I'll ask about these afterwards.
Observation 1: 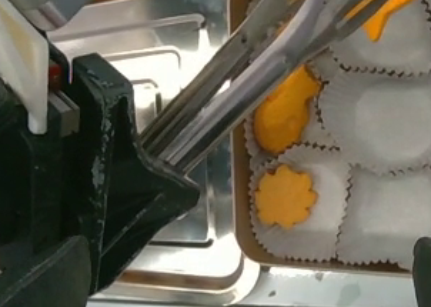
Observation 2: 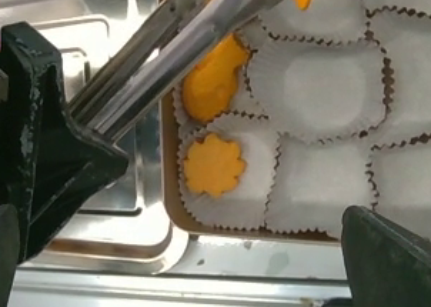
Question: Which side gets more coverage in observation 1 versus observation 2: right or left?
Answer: left

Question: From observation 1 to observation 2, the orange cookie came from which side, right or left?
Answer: right

